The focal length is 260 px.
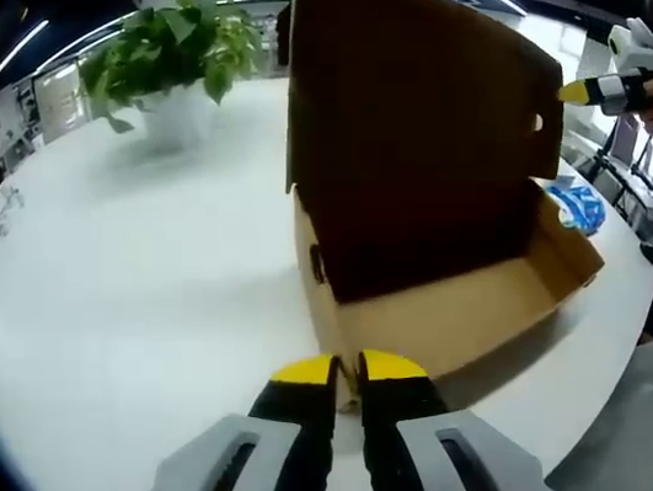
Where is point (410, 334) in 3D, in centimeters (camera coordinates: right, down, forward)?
(6.6, 7.2, 19.3)

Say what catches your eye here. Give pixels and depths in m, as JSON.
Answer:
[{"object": "lid", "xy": [419, 131], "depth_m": 0.177}, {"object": "big white table", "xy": [132, 289], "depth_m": 0.216}]

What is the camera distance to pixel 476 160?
201mm

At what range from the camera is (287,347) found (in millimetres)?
197

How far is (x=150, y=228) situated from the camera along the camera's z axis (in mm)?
277

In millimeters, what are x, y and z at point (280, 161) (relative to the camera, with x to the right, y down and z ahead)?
(-73, -130, 388)

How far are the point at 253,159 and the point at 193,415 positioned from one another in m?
0.36

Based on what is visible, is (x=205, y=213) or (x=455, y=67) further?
(x=205, y=213)

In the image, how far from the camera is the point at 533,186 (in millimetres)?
234

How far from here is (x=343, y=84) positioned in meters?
0.15

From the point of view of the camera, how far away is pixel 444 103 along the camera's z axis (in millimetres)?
166

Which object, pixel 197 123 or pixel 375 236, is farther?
pixel 197 123

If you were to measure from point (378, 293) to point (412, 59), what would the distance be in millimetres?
190

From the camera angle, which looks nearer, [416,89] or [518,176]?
[416,89]

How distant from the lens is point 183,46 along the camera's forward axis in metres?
0.26

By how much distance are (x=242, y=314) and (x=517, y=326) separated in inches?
10.17

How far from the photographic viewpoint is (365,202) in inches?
8.19

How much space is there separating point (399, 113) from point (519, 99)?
0.14 metres
